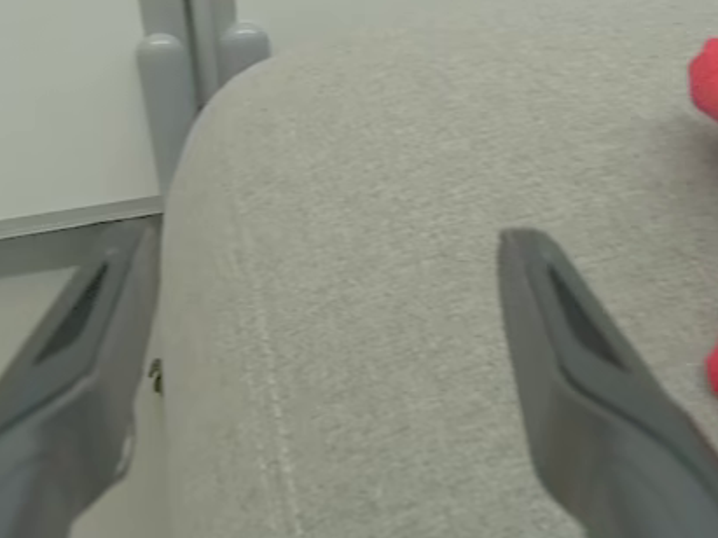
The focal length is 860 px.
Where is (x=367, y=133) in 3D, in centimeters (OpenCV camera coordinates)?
(0.3, -5.4, 34.3)

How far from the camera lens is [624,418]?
0.084m

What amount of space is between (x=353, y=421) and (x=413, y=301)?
44mm

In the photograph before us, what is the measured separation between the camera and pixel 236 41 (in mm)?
674

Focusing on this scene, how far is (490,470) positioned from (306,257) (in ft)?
0.351

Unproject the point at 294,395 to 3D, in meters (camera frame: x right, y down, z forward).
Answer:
(-0.020, 0.038, 0.266)

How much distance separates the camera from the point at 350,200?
0.316 meters

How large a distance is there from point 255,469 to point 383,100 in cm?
16.9

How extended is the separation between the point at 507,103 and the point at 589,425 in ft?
0.892

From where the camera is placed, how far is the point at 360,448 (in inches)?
9.56

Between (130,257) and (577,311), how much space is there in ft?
0.170

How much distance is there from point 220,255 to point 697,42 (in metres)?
0.222

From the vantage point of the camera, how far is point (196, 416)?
30.0cm

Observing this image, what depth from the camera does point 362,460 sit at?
0.240m

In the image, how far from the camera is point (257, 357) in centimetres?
28.6

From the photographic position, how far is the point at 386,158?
1.074ft

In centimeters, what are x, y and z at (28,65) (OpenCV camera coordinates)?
(-26.2, -16.0, 65.0)

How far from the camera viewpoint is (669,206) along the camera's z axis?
0.938 ft
